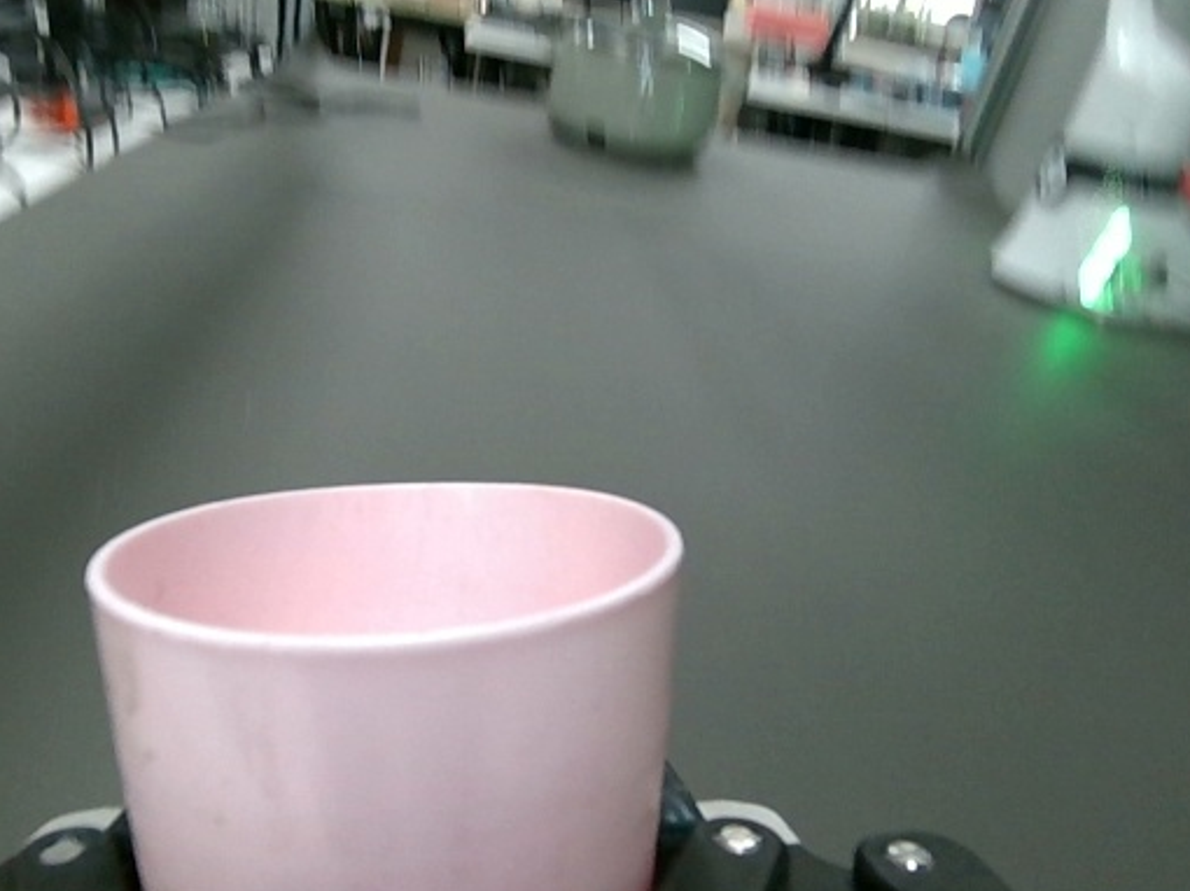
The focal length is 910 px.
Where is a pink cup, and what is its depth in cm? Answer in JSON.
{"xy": [388, 693], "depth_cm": 8.2}
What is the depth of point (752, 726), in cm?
33.2
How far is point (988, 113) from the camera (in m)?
1.608
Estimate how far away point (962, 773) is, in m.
0.328
